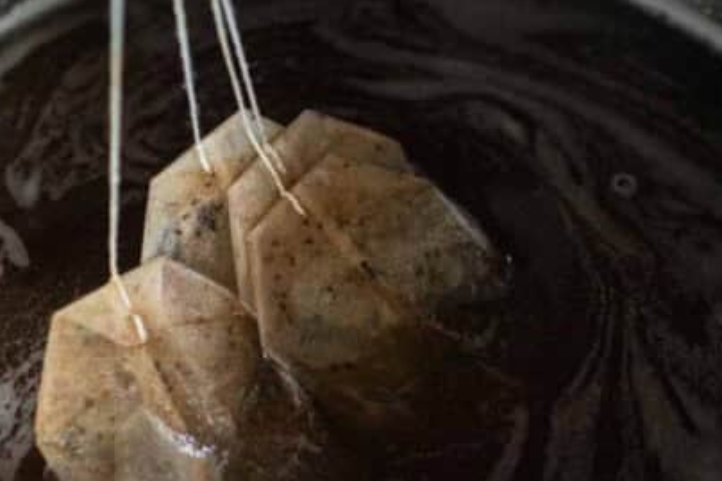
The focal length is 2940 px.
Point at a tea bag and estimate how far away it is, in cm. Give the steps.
Pixel: (356, 267)
Endpoints: (286, 127), (419, 394)
Size in the image = sqrt((419 - 286)**2 + (394 - 127)**2) = 298 px
Real size ~ 4.7 cm
Distance = focal length * real size / size in the image = 2940 * 4.7 / 298 = 46.4 cm
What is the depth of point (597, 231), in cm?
48.7
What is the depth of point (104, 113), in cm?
51.2
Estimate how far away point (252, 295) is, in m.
0.461
